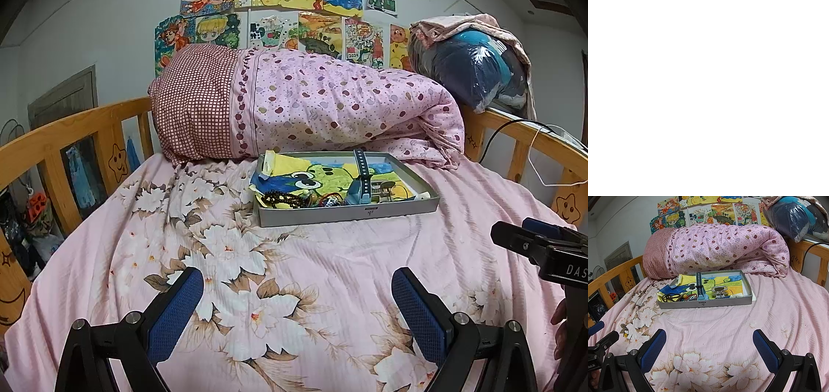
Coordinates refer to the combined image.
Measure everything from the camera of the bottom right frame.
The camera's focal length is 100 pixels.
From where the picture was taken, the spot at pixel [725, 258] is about 48.0 centimeters away.
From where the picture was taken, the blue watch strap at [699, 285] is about 33.5 centimeters away.
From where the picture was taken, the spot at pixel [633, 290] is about 51.2 centimeters away.
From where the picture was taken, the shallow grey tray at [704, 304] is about 33.9 centimeters away.
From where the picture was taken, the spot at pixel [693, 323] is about 28.8 centimeters away.
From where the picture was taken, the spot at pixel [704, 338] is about 23.7 centimeters away.
